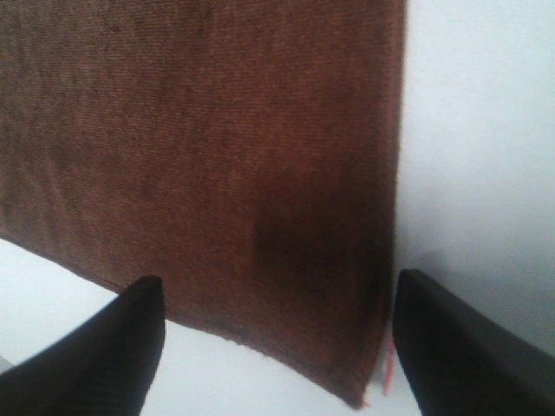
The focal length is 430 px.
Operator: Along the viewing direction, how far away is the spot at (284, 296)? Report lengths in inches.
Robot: about 5.4 in
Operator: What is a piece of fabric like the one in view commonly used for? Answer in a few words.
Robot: Wiping or drying things
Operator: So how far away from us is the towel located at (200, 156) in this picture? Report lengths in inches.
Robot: about 5.5 in
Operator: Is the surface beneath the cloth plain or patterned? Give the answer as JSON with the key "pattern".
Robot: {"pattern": "plain"}
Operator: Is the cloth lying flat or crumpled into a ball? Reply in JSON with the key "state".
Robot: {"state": "lying flat"}
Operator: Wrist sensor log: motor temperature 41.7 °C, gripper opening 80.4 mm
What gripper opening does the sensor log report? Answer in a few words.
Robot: 80.4 mm
